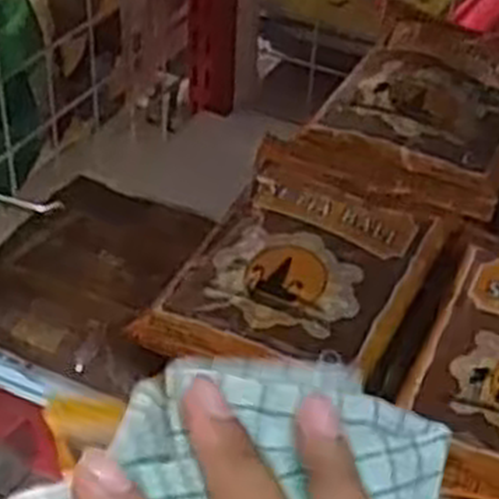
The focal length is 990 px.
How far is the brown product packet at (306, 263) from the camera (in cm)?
56.5
